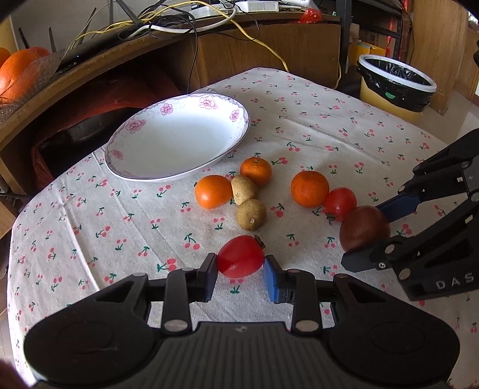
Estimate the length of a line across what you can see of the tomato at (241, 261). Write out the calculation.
True size: about 2.8 cm
Endpoints: (229, 240), (249, 275)
Apparent size = sqrt((249 - 229)^2 + (275 - 240)^2) = 40 px
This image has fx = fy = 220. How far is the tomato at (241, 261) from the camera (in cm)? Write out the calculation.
Depth = focal length * true size / apparent size = 220 * 2.8 / 40 = 15.4 cm
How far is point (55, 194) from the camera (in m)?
0.24
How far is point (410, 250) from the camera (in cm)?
9.3
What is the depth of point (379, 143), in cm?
24.3
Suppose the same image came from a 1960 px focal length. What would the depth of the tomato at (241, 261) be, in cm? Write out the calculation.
Depth = focal length * true size / apparent size = 1960 * 2.8 / 40 = 137.2 cm
